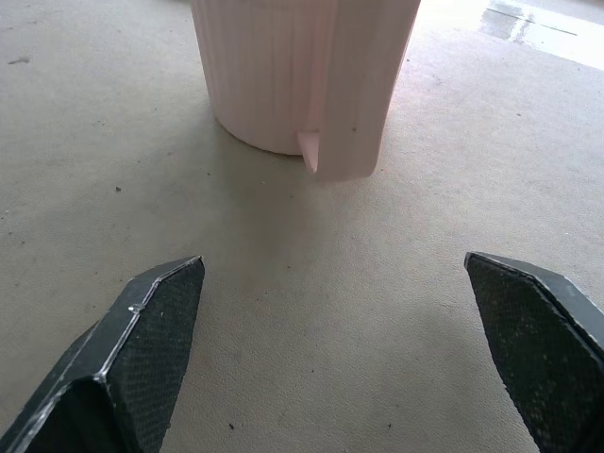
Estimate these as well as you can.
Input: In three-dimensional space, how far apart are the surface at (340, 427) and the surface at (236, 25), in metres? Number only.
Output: 0.110
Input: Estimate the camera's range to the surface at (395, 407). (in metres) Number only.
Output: 0.090
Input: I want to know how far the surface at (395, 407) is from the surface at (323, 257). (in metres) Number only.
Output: 0.047
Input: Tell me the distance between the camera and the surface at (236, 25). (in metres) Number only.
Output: 0.105
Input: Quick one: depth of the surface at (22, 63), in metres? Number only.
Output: 0.175
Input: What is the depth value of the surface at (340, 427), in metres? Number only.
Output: 0.086
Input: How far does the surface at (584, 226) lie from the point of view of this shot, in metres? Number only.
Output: 0.135
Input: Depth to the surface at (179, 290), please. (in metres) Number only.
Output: 0.082
